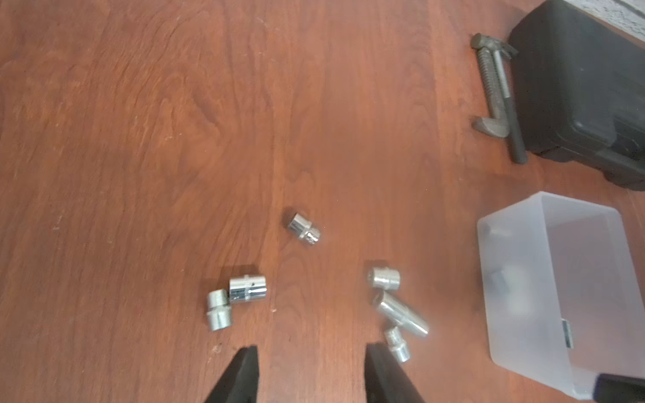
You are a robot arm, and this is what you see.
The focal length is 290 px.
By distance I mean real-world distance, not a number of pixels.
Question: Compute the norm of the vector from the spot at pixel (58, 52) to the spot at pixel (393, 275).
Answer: 308 mm

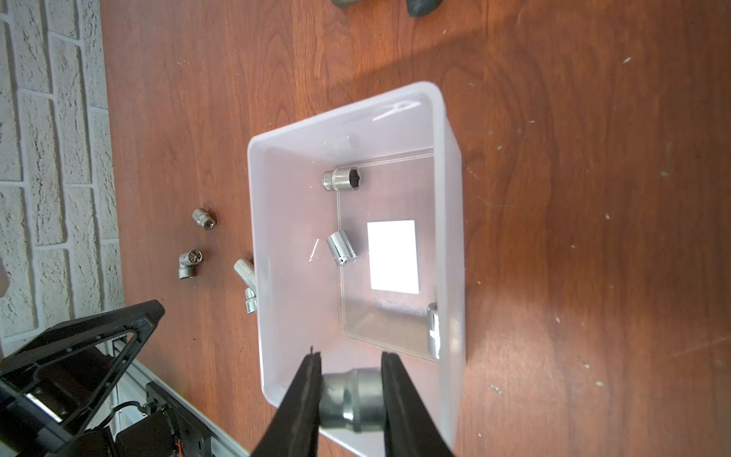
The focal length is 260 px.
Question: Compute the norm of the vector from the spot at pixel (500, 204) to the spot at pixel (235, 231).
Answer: 259 mm

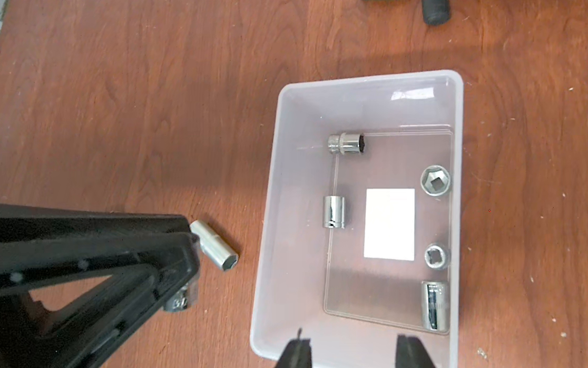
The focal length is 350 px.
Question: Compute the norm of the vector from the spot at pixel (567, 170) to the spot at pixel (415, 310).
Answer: 127 mm

